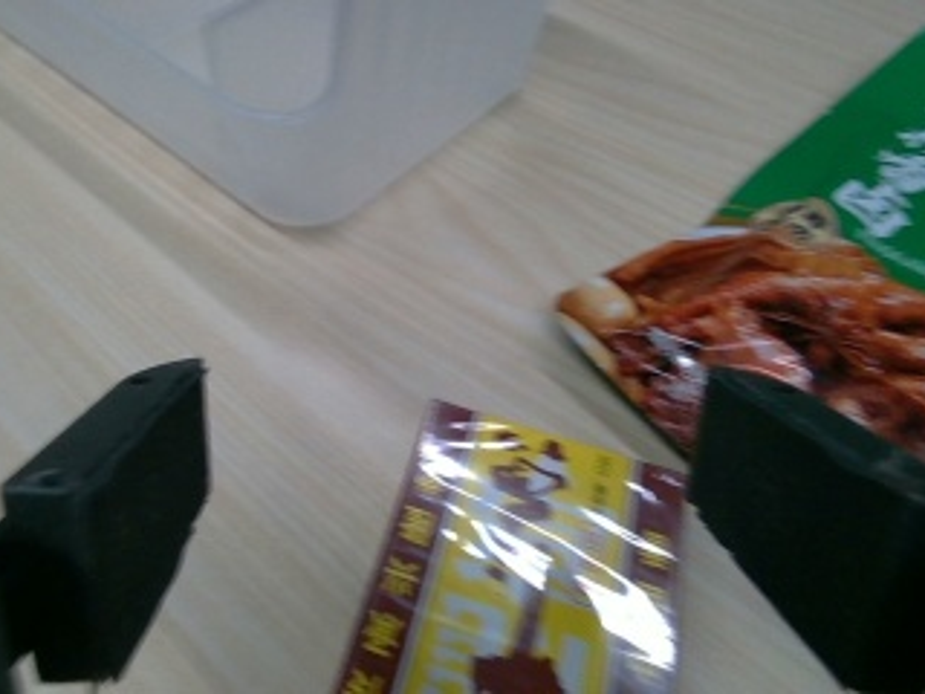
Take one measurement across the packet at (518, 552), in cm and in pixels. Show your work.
Real span ≈ 6.5 cm
Endpoints: (385, 547), (677, 558)
Span in the image = √((677 − 385)² + (558 − 547)²) = 292 px
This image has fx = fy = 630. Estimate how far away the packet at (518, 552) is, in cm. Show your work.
Distance = focal length × real span / span in the image = 630 × 6.5 / 292 = 14.0 cm
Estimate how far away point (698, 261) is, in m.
0.20
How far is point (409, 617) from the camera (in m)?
0.13
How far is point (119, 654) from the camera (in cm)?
6.8
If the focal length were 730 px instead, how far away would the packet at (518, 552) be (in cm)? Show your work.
Distance = focal length × real span / span in the image = 730 × 6.5 / 292 = 16.2 cm
